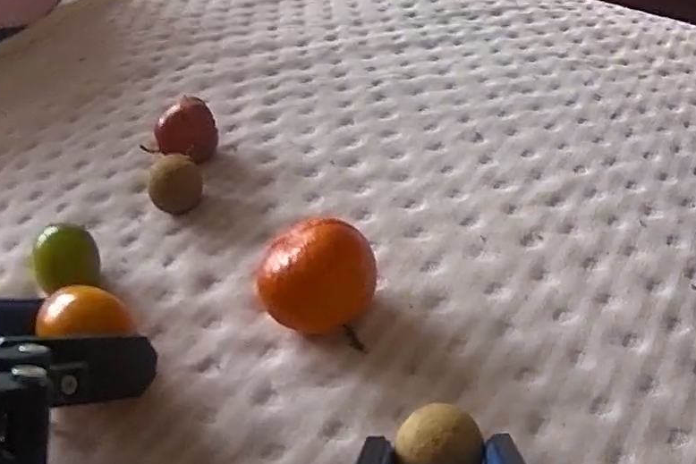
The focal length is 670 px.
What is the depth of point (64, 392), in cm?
14.6
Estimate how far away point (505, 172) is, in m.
0.289
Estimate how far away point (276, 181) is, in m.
0.284
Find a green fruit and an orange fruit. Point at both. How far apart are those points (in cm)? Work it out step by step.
Green fruit: at (63, 258), depth ≈ 21.6 cm
Orange fruit: at (316, 278), depth ≈ 20.1 cm
Difference across the image ≈ 10.0 cm
Depth difference = 21.6 − 20.1 = 1.5 cm
Total distance = √(difference across the image² + depth difference²) = √(10.0² + 1.5²) = 10.1 cm
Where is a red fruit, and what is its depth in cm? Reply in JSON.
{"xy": [187, 129], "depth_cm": 28.2}
